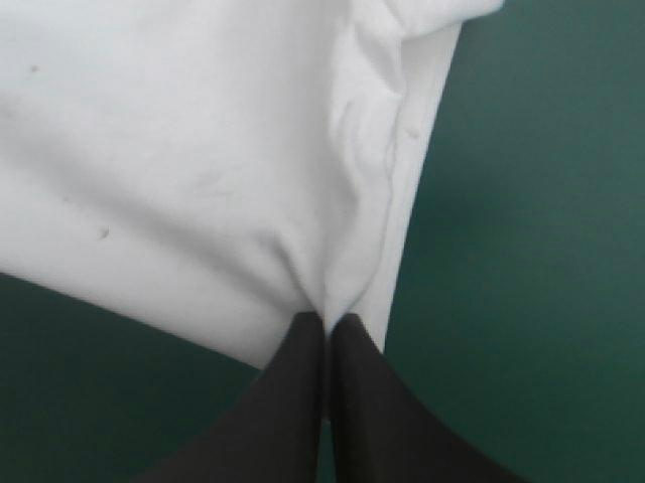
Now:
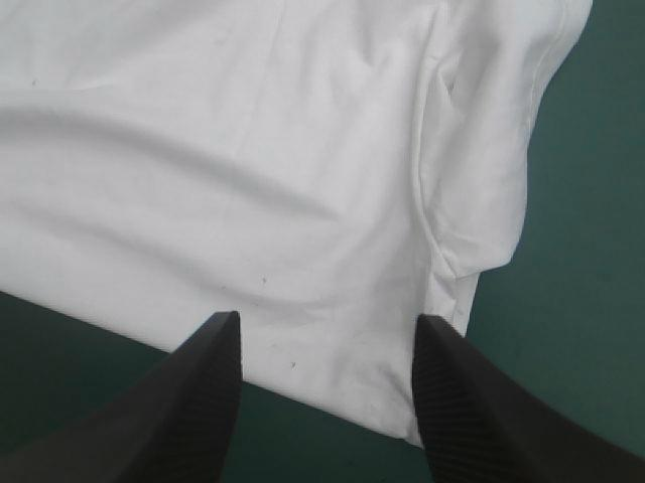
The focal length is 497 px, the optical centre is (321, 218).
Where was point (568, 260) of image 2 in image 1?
[507, 246]
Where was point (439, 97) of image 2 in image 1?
out of view
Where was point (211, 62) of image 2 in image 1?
out of view
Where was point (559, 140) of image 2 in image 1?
[515, 42]
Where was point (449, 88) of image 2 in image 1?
out of view
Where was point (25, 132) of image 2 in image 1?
out of view
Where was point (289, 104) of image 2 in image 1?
out of view
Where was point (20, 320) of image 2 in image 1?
out of view
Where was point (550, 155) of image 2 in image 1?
[497, 71]
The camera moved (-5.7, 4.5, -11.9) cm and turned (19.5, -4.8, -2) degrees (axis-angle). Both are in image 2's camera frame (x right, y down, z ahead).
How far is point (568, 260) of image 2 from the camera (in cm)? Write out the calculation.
Same point in image 1: (507, 246)
Lens distortion: small
Corrected for the turn = (507, 246) rotated by (-19.5, 4.8, 2) degrees = (571, 439)
Disparity in y = 439 - 260 = 179 px
Pixels from centre = 439 - 218 = 221 px
Depth = (focal length * move down - pixels from centre * move ahead) / disparity = (497 * 4.5 - 221 * (-11.9)) / 179 = (2236.5 - (-2629.9)) / 179 = 4866.4 / 179 = 27.2 cm
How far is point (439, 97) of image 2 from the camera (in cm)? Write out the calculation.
Same point in image 1: out of view, so can't triangulate
Depth ~ 27.7 cm
